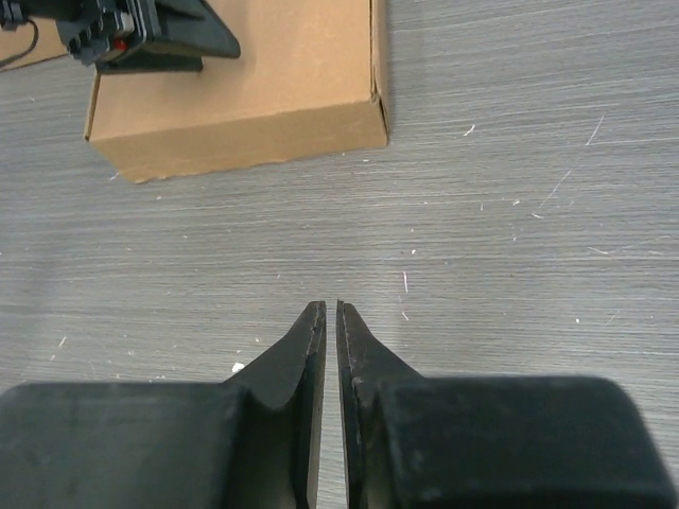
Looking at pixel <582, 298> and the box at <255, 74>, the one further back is the box at <255, 74>.
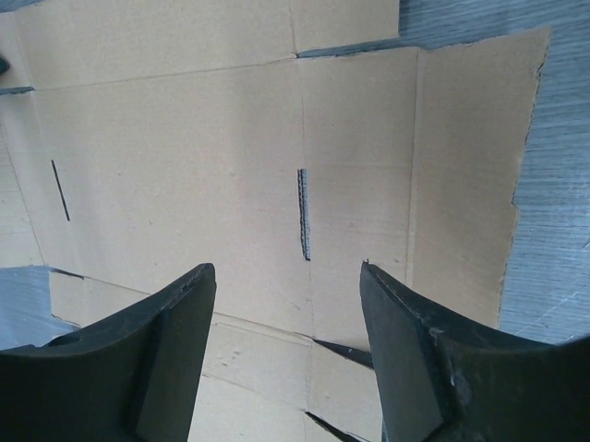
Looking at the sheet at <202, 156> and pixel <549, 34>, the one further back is the sheet at <202, 156>.
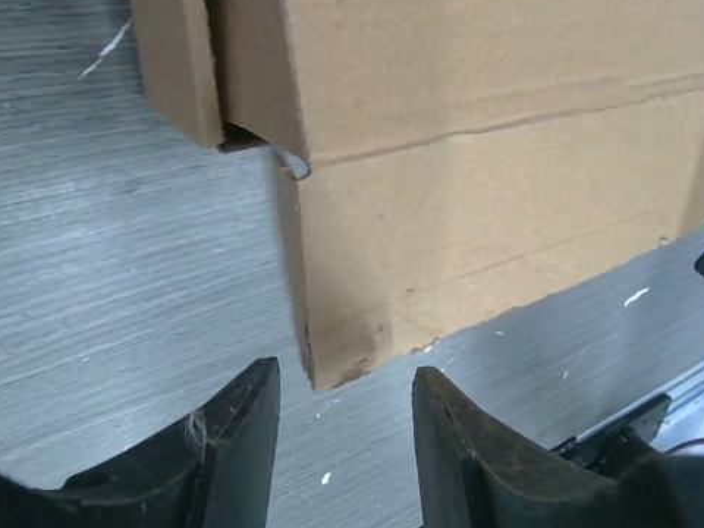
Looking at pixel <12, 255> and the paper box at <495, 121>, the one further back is pixel <12, 255>.
